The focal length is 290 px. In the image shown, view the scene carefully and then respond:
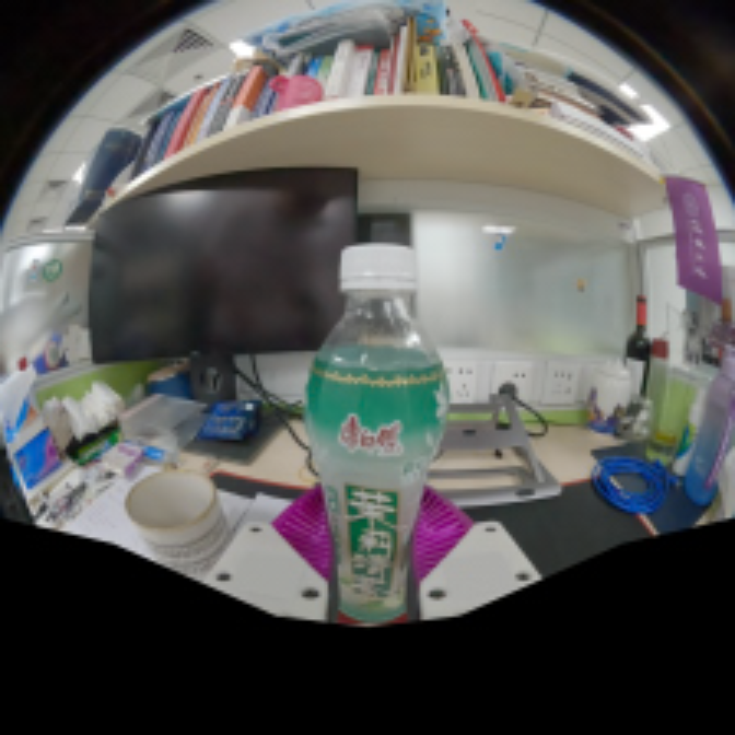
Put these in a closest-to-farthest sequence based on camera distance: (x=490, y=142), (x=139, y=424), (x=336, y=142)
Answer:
(x=490, y=142) < (x=336, y=142) < (x=139, y=424)

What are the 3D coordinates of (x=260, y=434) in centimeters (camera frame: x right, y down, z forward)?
(-18.8, 11.9, 46.7)

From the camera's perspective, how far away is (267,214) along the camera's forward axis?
399 mm

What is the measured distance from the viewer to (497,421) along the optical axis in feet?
1.509

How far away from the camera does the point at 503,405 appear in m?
0.440

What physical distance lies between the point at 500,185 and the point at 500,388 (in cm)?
39.2

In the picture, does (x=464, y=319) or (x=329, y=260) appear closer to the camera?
(x=329, y=260)

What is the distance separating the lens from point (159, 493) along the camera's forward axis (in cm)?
18.4

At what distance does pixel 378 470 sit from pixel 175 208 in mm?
535

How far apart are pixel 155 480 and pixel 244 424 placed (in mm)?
245

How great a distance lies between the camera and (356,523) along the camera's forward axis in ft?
0.322

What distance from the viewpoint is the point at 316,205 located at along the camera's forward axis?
41.0 cm

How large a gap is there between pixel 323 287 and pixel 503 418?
39.9 centimetres

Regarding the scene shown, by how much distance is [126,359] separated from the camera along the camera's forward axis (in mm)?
397

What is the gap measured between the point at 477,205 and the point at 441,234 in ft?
0.318

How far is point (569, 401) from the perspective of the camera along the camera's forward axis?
1.584 ft

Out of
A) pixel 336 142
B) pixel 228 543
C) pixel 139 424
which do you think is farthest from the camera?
pixel 139 424

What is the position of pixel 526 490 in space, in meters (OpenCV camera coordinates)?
(0.198, 0.155, 0.295)

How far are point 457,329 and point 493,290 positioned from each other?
0.106 m

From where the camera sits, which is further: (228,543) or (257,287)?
(257,287)

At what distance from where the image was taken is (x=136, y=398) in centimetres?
46.5

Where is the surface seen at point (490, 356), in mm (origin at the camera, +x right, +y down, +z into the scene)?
(225, -19, 498)

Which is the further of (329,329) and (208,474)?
(329,329)
